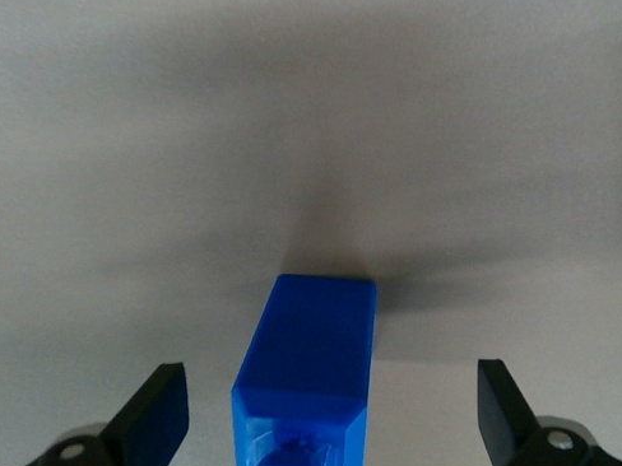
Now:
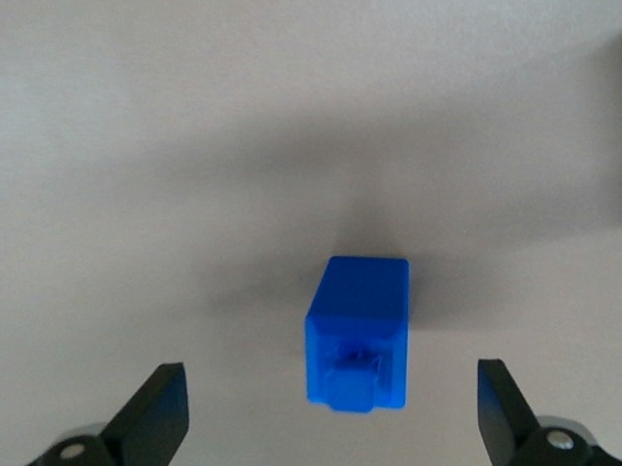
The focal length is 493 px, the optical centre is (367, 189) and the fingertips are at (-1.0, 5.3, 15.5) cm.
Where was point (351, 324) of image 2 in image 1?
[293, 403]
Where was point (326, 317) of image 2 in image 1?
[260, 392]
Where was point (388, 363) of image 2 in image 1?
[338, 451]
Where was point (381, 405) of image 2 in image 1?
out of view
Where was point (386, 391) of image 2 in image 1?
out of view
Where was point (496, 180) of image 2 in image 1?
[494, 190]
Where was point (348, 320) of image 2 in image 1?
[289, 396]
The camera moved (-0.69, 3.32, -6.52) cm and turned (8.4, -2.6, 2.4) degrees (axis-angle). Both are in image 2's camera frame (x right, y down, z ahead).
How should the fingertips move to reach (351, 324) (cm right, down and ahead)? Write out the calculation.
In image 1: (293, 403)
Lens distortion: small
Without the rotation = (293, 403) rotated by (-8.4, 2.6, -2.4) degrees = (322, 497)
Parallax in y = 497 − 324 = 173 px
Pixels from centre = 497 − 189 = 308 px
Depth = (focal length × move down − pixels from centre × move ahead) / parallax = (493 × 3.32 − 308 × (-6.52)) / 173 = (1636.76 − (-2008.16)) / 173 = 3644.92 / 173 = 21.1 cm
Right of the camera = (x − centre x) × depth / focal length = (351 − 367) × 21.1 / 493 = -0.7 cm
Down from the camera = (y − centre y) × depth / focal length = (324 − 189) × 21.1 / 493 = 5.8 cm
From the fingertips = (right, down, depth) − fingertips = (-0.7, 5.8, 21.1) − (-1.0, 5.3, 15.5) = (0.3, 0.5, 5.6) cm
If I closed now, would that point be between the fingertips? no
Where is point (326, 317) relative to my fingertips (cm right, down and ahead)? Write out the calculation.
In image 1: (260, 392)
Lens distortion: small
Without the rotation = (260, 392) rotated by (-8.4, 2.6, -2.4) degrees = (287, 485)
Parallax in y = 485 − 317 = 168 px
Pixels from centre = 485 − 189 = 296 px
Depth = (focal length × move down − pixels from centre × move ahead) / parallax = (493 × 3.32 − 296 × (-6.52)) / 168 = (1636.76 − (-1929.92)) / 168 = 3566.68 / 168 = 21.2 cm
Right of the camera = (x − centre x) × depth / focal length = (326 − 367) × 21.2 / 493 = -1.8 cm
Down from the camera = (y − centre y) × depth / focal length = (317 − 189) × 21.2 / 493 = 5.5 cm
From the fingertips = (right, down, depth) − fingertips = (-1.8, 5.5, 21.2) − (-1.0, 5.3, 15.5) = (-0.8, 0.2, 5.7) cm
If I closed now, would that point be between the fingertips? no
